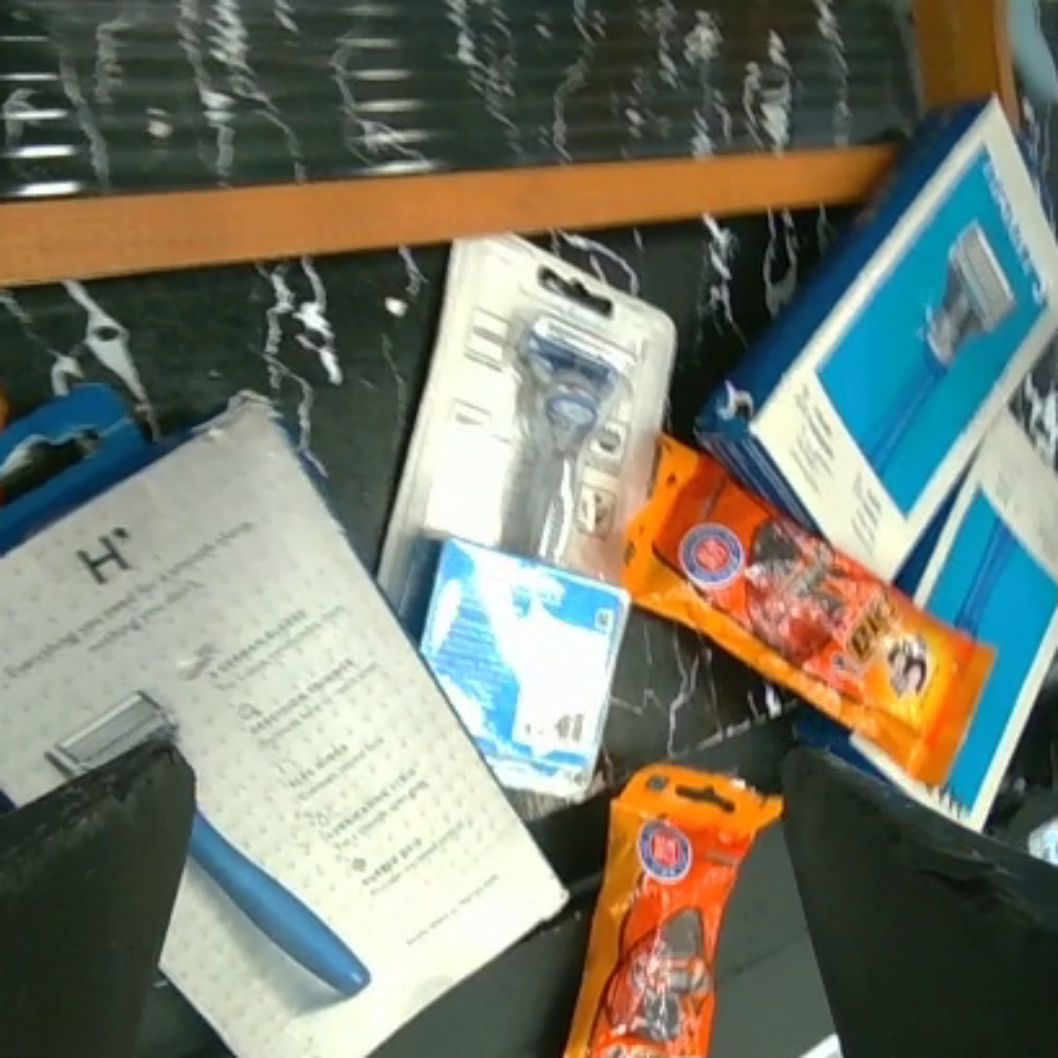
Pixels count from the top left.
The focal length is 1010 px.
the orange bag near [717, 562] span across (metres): 0.058
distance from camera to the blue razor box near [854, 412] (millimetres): 414
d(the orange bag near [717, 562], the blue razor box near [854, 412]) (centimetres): 8.9
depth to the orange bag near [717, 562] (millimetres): 397
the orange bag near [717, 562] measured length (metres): 0.164
